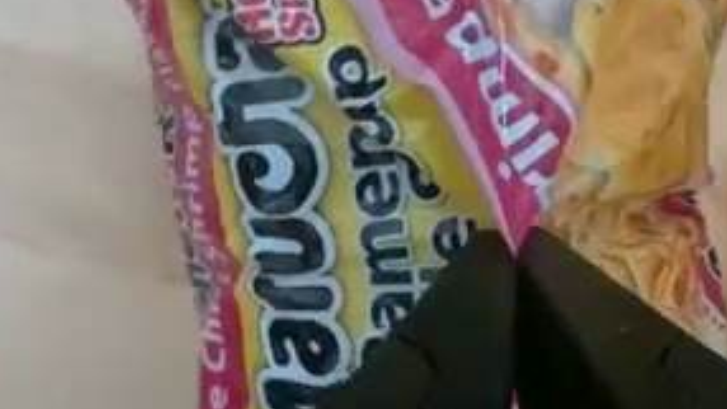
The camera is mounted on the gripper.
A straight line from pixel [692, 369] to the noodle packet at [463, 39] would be 6 cm long.
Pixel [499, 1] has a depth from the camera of 11 cm.
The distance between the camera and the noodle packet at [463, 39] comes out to 11 cm.
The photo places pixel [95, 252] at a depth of 20 cm.
